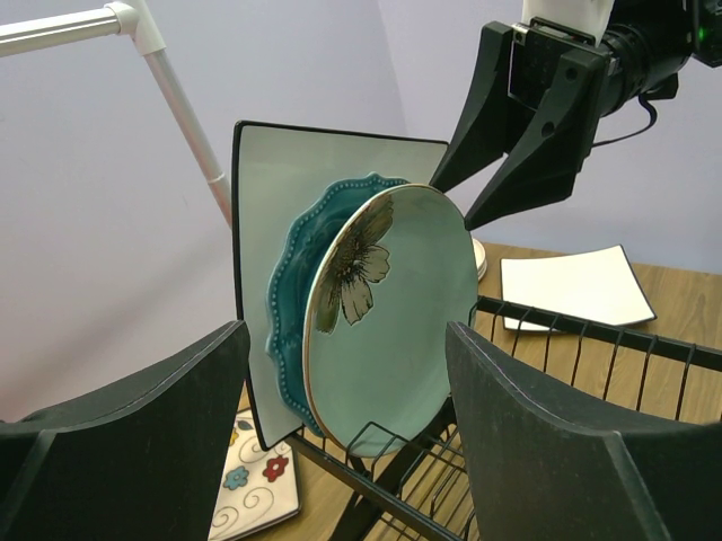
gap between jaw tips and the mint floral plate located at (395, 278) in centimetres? approximately 18.0 cm
